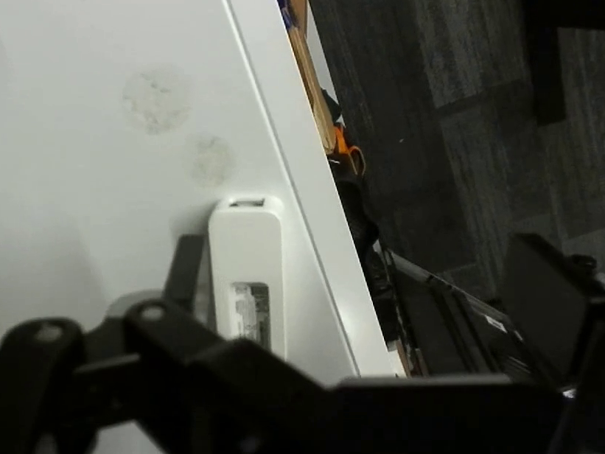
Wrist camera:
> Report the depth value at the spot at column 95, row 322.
about 8.8 inches
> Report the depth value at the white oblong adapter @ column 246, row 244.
about 7.6 inches
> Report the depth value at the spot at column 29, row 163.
about 8.1 inches
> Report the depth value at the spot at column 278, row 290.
about 7.8 inches
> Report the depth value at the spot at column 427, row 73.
about 63.9 inches
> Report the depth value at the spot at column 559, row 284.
about 5.4 inches
